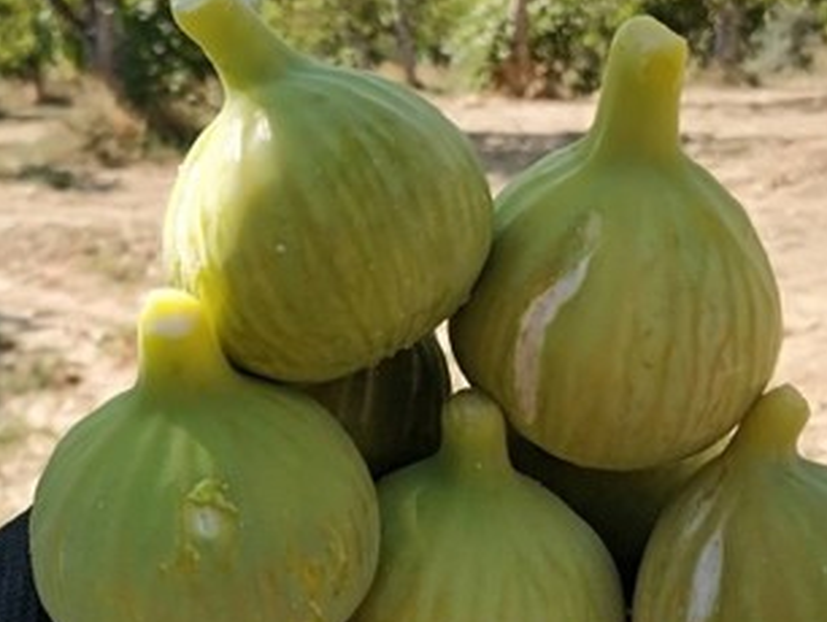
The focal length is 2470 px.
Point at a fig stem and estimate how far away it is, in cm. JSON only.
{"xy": [641, 93], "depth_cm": 37.0}
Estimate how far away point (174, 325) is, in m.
0.350
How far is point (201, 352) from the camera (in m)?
0.352
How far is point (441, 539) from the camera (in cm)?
36.9
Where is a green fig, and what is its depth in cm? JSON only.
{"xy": [622, 282], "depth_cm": 35.9}
